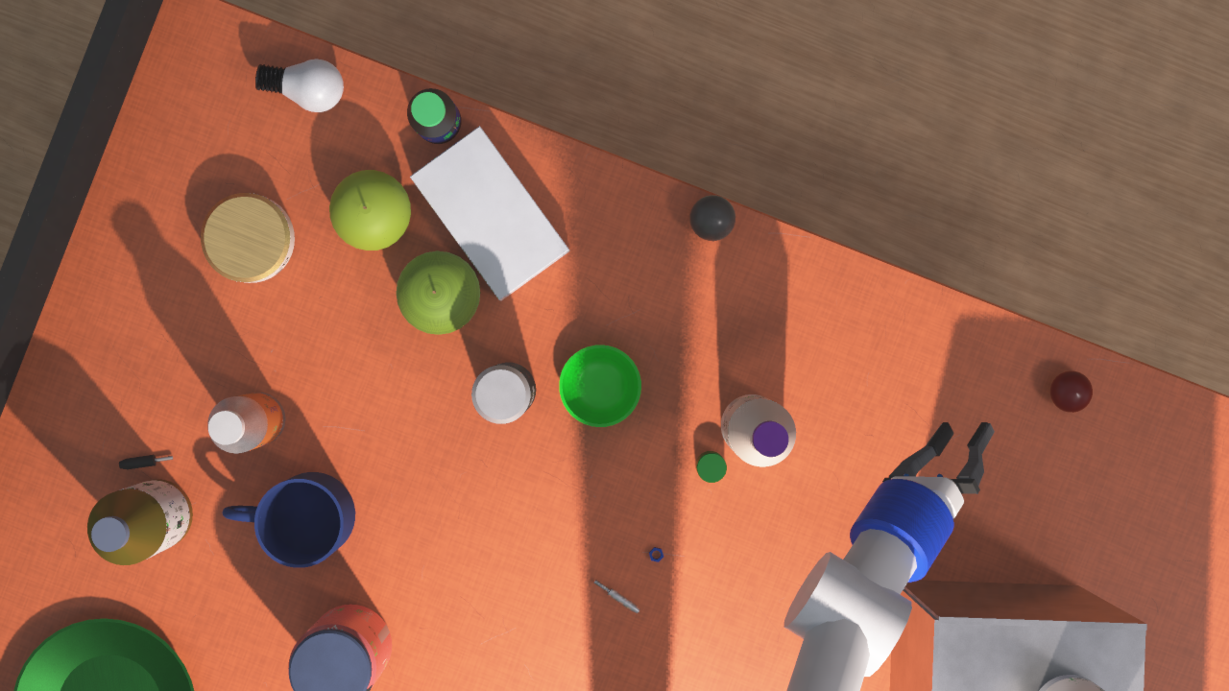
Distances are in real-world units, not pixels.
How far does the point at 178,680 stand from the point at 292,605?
0.129 m

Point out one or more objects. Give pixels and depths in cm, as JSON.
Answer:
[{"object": "ball", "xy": [712, 218], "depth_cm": 183.8}]

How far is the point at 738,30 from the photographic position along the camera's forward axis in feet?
9.048

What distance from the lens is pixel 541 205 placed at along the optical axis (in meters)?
1.882

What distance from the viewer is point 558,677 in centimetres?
188.7

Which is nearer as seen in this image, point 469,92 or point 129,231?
point 129,231

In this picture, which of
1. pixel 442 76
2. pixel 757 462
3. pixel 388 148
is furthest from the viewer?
pixel 442 76

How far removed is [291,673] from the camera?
5.696ft

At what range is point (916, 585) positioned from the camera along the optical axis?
1.842 meters

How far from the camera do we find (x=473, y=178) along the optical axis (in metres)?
1.846

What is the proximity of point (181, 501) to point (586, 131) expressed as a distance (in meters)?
1.078

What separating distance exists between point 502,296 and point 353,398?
0.589 ft

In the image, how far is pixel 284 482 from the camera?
1.800 meters

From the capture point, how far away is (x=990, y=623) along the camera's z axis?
64.73 inches

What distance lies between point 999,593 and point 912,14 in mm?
1181

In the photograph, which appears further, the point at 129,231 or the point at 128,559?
the point at 129,231

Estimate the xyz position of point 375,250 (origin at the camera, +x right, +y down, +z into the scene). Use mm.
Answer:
(-226, -90, 1845)

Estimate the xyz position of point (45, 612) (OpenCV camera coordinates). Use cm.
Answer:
(-55.0, 25.8, 188.6)
